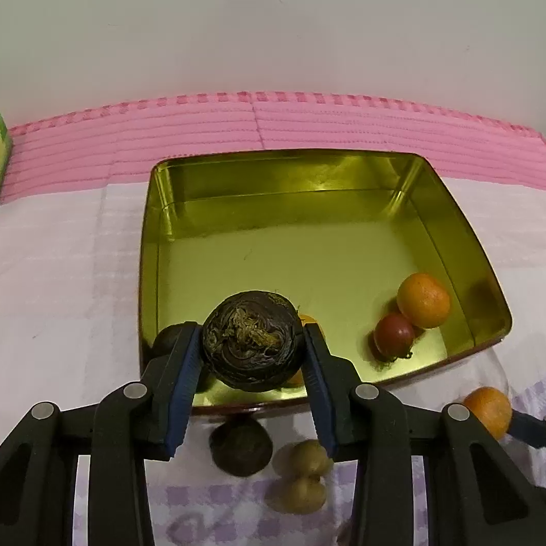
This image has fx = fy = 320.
1. With two side-by-side cameras at this spot, which would have the smaller pixel offset between views: the dark wrinkled fruit seen at (252, 335) or the red fruit seen at (394, 335)?
The red fruit
2. Does a rightward nudge carry the red fruit seen at (394, 335) toward the centre or away from the centre of the image?
Away from the centre
3. If image x increased to the left instead, would the x of the red fruit seen at (394, 335) minus the x of the dark wrinkled fruit seen at (252, 335) be negative or positive?
Negative
